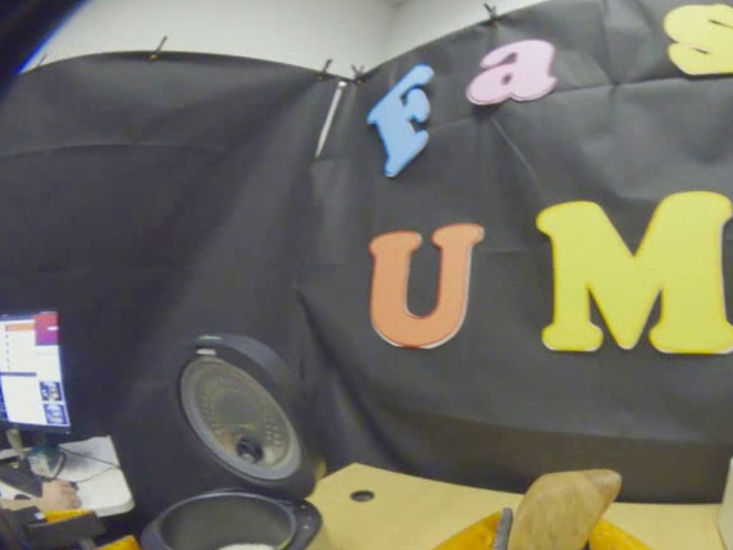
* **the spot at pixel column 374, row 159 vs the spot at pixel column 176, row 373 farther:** the spot at pixel column 374, row 159
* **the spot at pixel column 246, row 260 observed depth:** 114.9 cm
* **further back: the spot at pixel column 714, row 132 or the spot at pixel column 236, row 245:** the spot at pixel column 236, row 245
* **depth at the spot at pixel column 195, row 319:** 106.5 cm
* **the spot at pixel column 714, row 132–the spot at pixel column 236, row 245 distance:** 112.3 cm
